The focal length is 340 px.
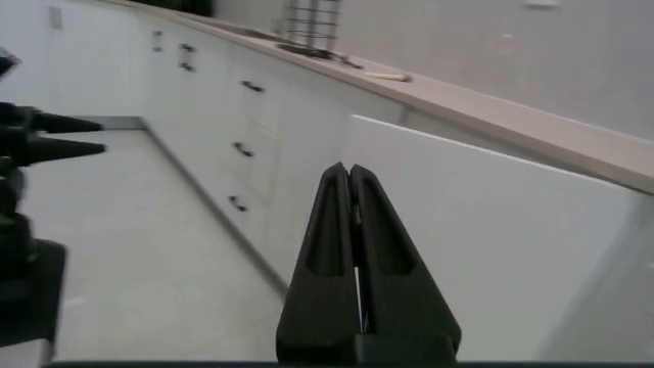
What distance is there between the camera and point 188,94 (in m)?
1.502

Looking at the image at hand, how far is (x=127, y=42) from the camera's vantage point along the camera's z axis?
1747 mm

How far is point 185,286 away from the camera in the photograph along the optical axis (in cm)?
108.7

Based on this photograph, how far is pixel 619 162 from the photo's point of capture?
480mm

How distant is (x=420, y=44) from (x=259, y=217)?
91.5 centimetres

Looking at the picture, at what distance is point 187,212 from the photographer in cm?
146.9

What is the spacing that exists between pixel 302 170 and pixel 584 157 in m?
0.674

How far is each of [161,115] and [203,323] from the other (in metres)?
1.234

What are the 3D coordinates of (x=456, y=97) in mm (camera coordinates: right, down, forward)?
(320, -226, 835)

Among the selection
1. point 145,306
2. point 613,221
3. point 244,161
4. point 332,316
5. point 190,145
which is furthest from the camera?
point 190,145

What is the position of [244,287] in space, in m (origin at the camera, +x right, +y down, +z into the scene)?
(-0.283, 0.340, 1.135)

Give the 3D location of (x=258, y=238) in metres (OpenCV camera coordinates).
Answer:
(-0.264, 0.193, 1.261)

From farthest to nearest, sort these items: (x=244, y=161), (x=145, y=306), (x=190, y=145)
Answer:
(x=190, y=145)
(x=244, y=161)
(x=145, y=306)

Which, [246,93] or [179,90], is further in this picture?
[179,90]

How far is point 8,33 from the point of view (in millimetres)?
1486

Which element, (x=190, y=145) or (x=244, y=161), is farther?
(x=190, y=145)

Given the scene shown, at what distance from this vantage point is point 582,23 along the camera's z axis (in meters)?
0.920

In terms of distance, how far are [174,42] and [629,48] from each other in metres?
1.615

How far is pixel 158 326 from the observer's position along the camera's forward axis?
939 mm

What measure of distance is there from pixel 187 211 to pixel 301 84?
86.3 cm

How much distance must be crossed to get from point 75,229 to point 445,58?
1522 millimetres

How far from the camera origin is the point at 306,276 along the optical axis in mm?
71

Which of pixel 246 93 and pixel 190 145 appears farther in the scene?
pixel 190 145
